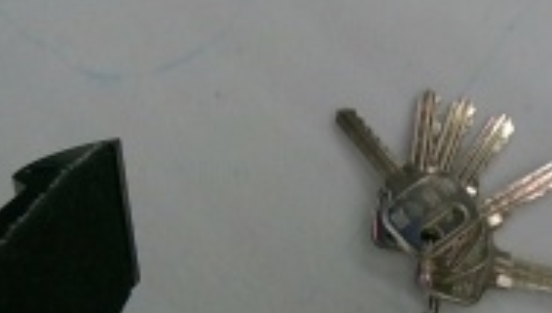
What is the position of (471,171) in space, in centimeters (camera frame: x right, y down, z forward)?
(5.6, 0.4, 17.8)

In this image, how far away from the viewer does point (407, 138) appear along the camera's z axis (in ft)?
0.603

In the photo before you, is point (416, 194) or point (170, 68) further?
point (170, 68)

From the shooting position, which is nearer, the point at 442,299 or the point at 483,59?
the point at 442,299

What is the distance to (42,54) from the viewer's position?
20.2 centimetres

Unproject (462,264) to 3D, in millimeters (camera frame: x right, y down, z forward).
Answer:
(51, 30, 169)

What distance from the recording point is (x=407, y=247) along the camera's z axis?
172 millimetres

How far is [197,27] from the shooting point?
20.0 cm

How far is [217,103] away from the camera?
0.630 feet

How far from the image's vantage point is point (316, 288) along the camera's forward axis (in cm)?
17.3

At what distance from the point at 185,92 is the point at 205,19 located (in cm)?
2.5

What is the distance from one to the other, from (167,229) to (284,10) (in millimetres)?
76

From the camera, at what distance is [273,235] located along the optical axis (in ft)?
0.586

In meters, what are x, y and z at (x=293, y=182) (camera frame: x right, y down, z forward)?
(0.006, 0.007, 0.183)

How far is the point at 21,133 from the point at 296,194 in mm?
81

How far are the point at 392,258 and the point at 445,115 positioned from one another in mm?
46

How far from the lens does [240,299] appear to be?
0.571ft

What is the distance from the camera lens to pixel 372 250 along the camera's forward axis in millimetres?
175

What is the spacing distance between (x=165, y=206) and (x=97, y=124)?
3.2cm

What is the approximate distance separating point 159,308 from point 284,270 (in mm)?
34

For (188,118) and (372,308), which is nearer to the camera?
(372,308)
